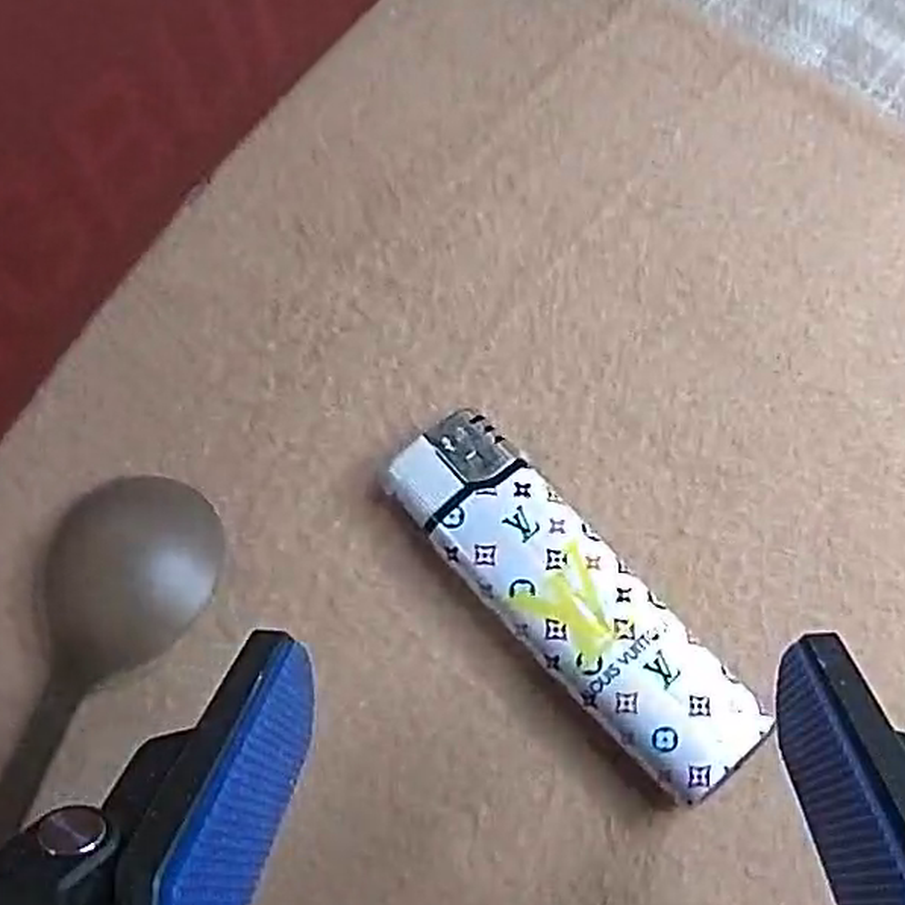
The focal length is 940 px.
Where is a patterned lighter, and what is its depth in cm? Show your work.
Location: (464, 487)
Endpoints: (415, 438), (733, 767)
Size in the image = √((733 - 415)² + (767 - 438)²) = 458 px
True size ≈ 8.2 cm
Distance from the camera = focal length × true size / size in the image = 940 × 8.2 / 458 = 16.8 cm
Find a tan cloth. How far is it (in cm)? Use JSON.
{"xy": [826, 390], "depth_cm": 18.8}
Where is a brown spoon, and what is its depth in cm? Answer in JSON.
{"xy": [137, 555], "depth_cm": 16.2}
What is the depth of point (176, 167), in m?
0.192
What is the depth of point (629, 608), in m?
0.159
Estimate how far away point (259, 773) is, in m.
0.096
